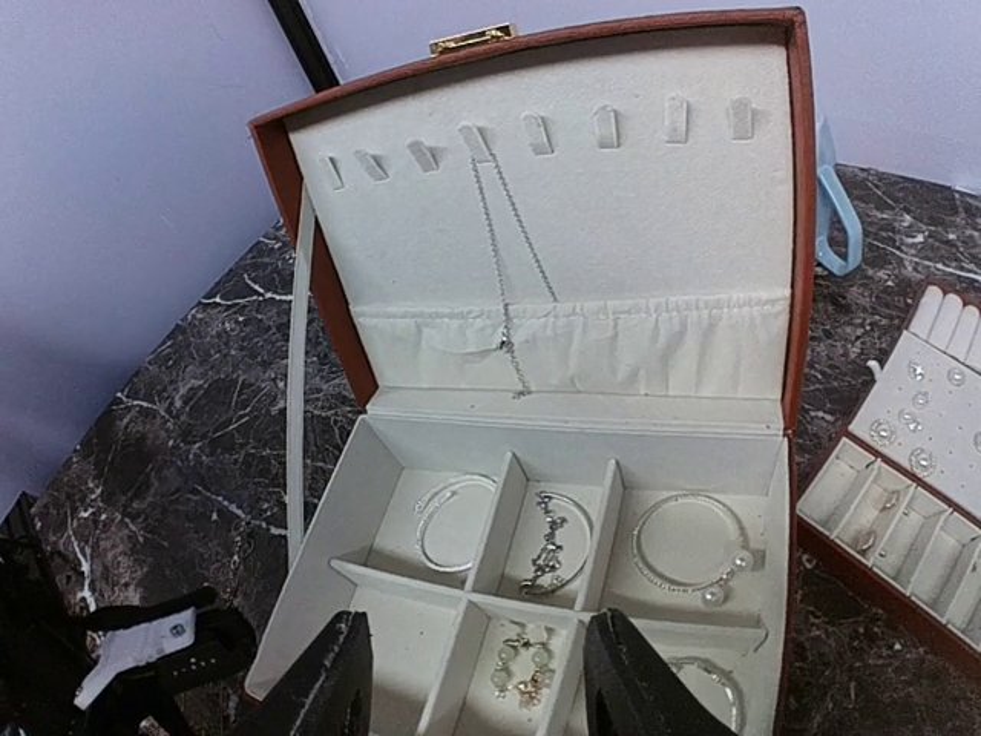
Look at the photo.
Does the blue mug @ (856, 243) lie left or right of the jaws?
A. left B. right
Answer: B
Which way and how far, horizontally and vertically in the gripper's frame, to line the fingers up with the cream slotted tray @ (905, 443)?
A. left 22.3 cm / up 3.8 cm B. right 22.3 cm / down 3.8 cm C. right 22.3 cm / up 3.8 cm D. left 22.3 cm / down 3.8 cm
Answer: B
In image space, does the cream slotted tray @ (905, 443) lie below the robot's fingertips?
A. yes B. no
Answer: B
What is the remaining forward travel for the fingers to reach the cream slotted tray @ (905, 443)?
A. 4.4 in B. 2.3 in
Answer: A
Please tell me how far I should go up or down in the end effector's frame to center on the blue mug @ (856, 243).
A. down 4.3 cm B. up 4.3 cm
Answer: B
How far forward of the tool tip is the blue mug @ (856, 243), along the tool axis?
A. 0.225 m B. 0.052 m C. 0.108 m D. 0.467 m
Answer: A
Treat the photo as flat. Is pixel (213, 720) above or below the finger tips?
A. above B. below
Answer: B
